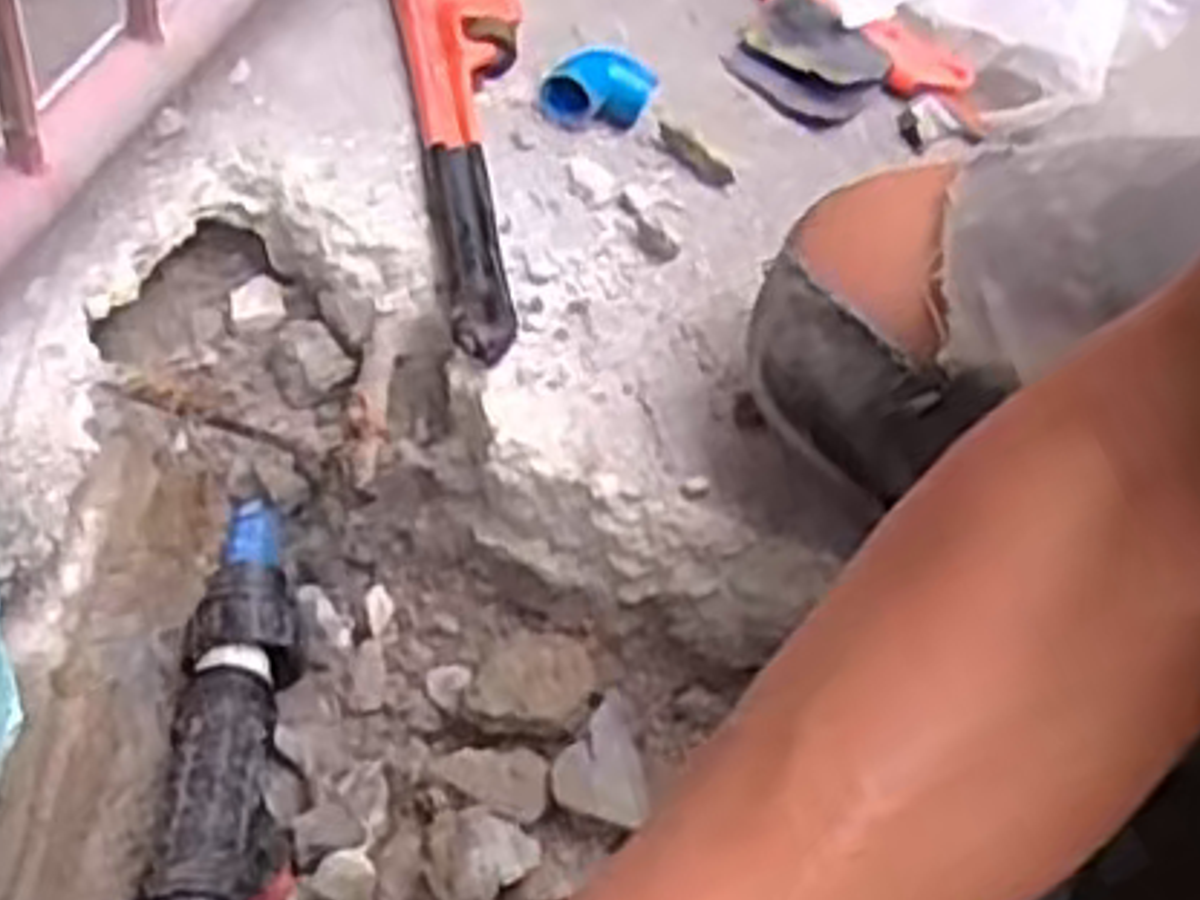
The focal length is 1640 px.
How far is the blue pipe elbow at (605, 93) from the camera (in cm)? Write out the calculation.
Opposite edges: (539, 88), (657, 88)
Physical size ≈ 5.3 cm
Size in pixels = 657 − 539 = 118 px
Distance = focal length × physical size ÷ size in pixels = 1640 × 5.3 ÷ 118 = 73.7 cm
